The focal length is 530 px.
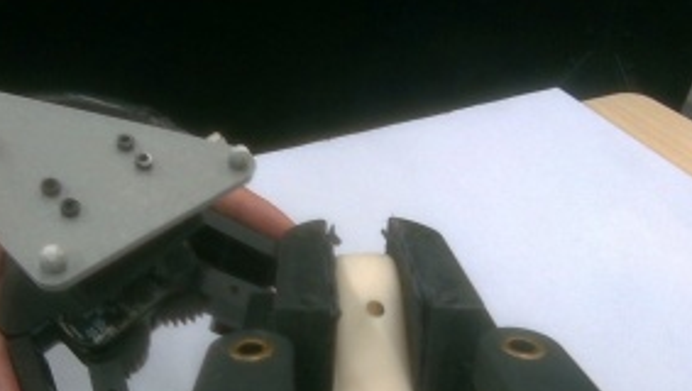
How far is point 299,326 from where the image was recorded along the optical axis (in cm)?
7.4

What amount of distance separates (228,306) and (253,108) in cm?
80.6

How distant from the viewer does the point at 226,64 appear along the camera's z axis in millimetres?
883

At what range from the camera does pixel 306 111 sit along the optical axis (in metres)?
1.019

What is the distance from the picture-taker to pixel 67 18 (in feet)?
2.381

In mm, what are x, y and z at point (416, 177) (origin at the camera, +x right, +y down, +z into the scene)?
(59, -15, 461)

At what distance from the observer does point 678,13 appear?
1269 millimetres

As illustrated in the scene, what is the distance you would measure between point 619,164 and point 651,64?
3.538ft

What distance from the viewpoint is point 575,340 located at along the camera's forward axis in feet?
1.038

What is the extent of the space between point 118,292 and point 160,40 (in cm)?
72.7

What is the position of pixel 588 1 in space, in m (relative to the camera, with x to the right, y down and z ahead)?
(0.567, -0.456, 1.319)

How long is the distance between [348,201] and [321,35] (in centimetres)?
59.4

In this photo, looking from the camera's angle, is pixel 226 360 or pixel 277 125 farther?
pixel 277 125

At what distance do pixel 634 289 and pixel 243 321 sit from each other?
0.276 metres

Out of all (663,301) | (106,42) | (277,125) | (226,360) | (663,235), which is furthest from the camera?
(277,125)

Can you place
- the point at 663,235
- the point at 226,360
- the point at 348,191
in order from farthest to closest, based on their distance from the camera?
1. the point at 348,191
2. the point at 663,235
3. the point at 226,360

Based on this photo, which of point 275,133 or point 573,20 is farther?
point 573,20

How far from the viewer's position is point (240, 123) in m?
0.955

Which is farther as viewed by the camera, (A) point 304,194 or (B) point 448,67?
(B) point 448,67

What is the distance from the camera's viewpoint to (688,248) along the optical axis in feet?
1.233

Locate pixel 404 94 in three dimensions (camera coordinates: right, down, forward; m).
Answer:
(0.118, -0.209, 1.129)

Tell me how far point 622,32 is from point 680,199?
1.125 meters

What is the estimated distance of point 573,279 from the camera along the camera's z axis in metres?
0.356
